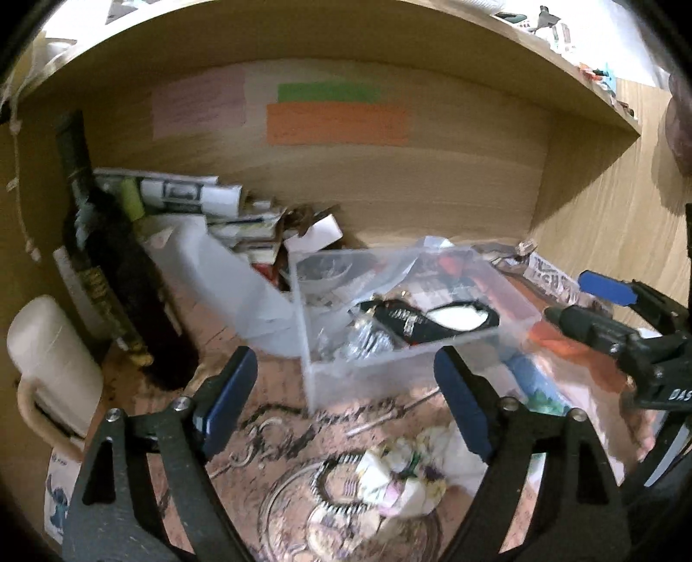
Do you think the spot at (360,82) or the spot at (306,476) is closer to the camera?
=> spot at (306,476)
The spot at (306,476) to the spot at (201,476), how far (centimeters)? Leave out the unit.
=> 16.8
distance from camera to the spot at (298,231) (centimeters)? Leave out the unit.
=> 31.7
